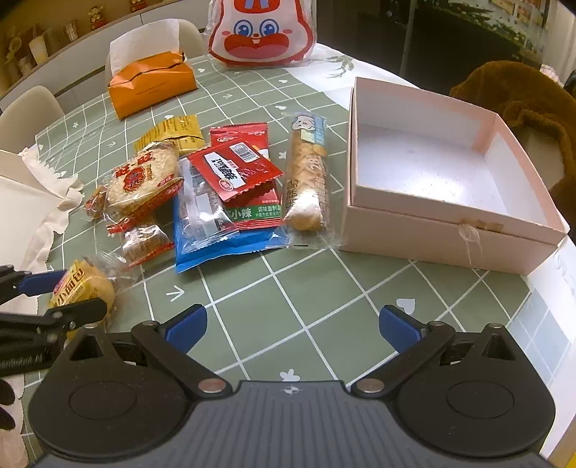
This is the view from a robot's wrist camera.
Input: Between the rabbit-faced bag at (262, 32) and the orange tissue box at (151, 86), what's the distance in metres? Tell me briefly.
Output: Close to 0.227 m.
Input: which is deeper pixel (210, 400) or the round rice cracker pack at (143, 179)
Answer in a sentence.
Output: It's the round rice cracker pack at (143, 179).
Input: what is distance between the blue packet at (223, 248) and the long biscuit pack at (306, 172)
Give it in metres. Answer in a sentence.
Output: The distance is about 0.093 m.
Input: Pick the farther one: the rabbit-faced bag at (262, 32) or the pink box at (432, 237). Answer in a sentence.
Output: It would be the rabbit-faced bag.
Input: Work out which of the orange tissue box at (151, 86) and the long biscuit pack at (306, 172) is closer to the camera. Answer in a sentence.
Output: The long biscuit pack is nearer the lens.
Input: How far away does the blue packet at (223, 248) sit from the point where this was shot in metres? Tell me briefly.
Output: Looks like 0.207 m.
Input: Determine whether pixel (397, 274) or pixel (212, 368) is closer to the camera. Answer in a sentence.
Output: Pretty sure it's pixel (212, 368).
